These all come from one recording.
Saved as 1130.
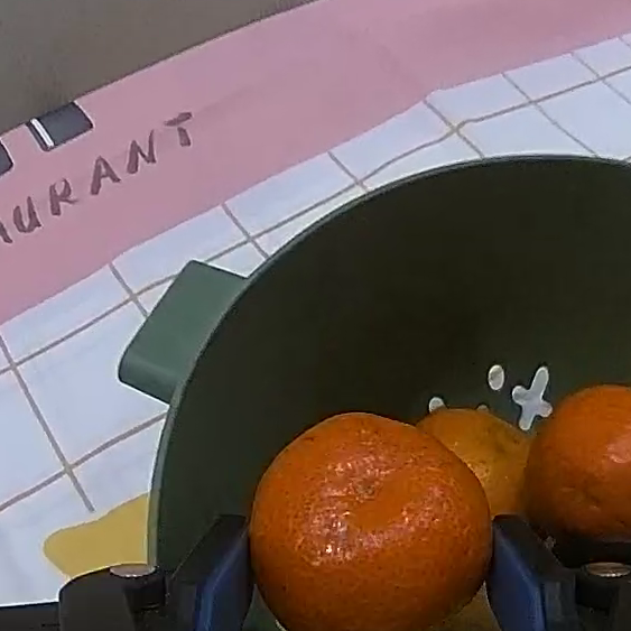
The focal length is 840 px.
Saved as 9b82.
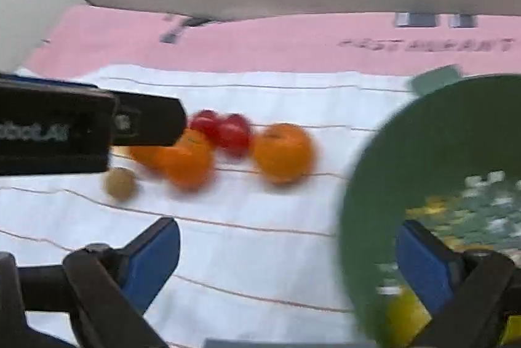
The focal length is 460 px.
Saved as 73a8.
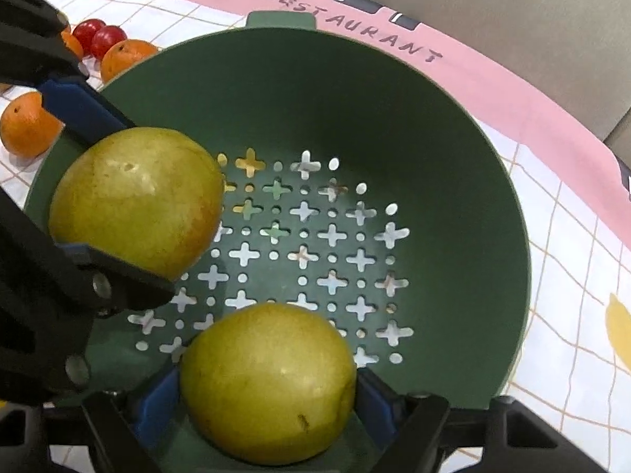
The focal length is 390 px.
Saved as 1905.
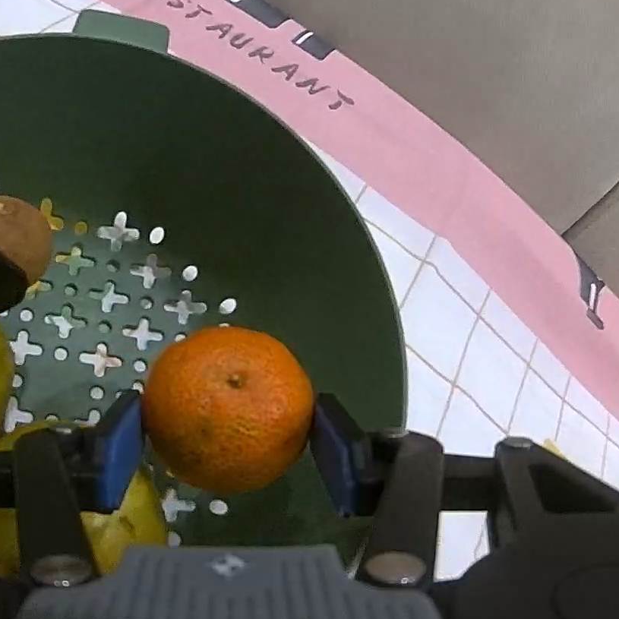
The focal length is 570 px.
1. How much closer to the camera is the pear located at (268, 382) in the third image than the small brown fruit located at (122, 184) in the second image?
23.0 centimeters.
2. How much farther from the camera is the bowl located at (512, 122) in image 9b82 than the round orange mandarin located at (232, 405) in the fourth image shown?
13.7 centimeters.
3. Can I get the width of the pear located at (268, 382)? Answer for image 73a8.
5.8 centimeters.
